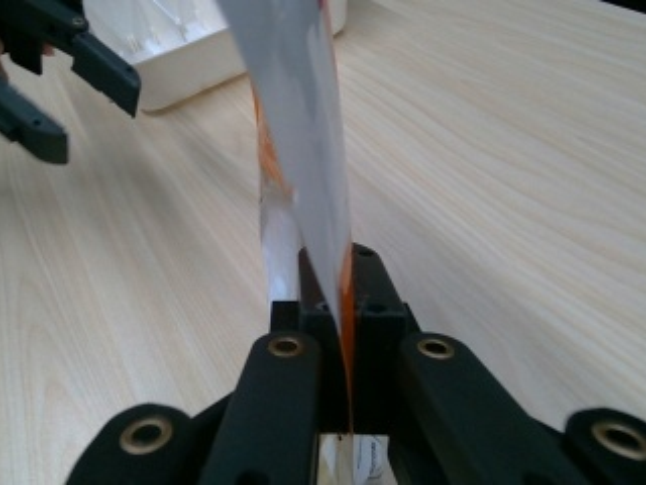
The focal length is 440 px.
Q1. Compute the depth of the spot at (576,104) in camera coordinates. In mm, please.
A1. 326

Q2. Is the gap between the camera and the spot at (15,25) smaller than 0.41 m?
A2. yes

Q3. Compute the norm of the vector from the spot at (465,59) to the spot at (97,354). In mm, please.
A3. 354

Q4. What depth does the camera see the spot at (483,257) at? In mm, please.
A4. 248

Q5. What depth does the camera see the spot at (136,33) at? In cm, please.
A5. 43.1

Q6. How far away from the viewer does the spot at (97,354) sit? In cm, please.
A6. 22.8

